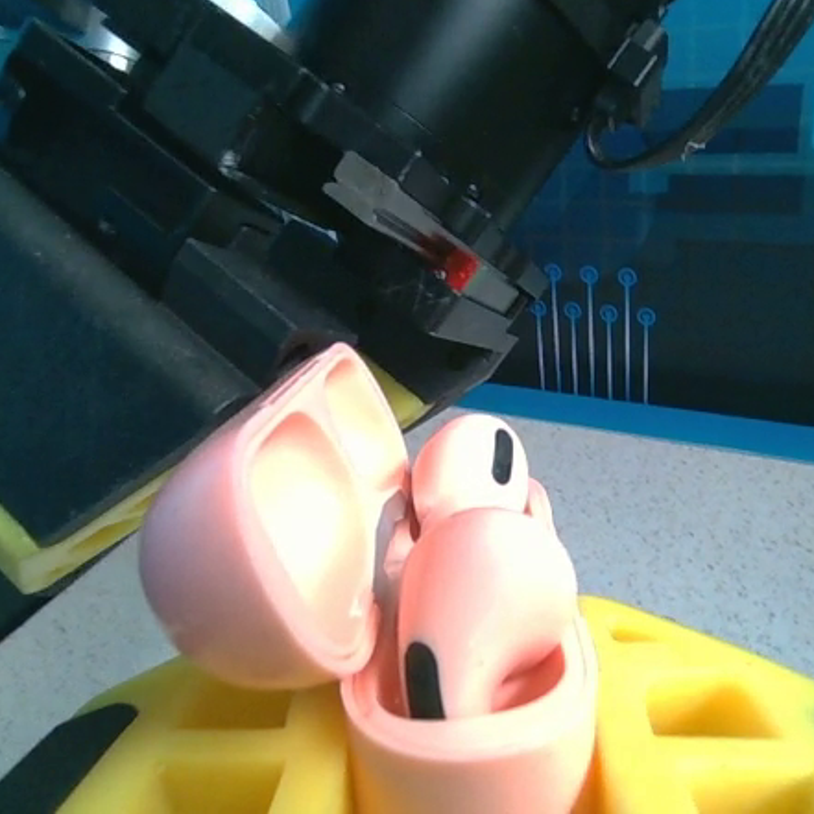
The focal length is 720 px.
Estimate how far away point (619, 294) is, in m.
0.682
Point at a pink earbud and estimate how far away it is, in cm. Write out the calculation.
Location: (488, 584)
Opposite edges: (399, 613), (576, 613)
Size in pixels = 576 - 399 = 177 px
True size: about 1.5 cm
Depth = focal length * true size / size in pixels = 720 * 1.5 / 177 = 6.1 cm
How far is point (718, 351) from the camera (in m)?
0.666
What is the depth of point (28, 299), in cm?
9.2
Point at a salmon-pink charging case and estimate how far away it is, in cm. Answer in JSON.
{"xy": [303, 621], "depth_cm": 5.0}
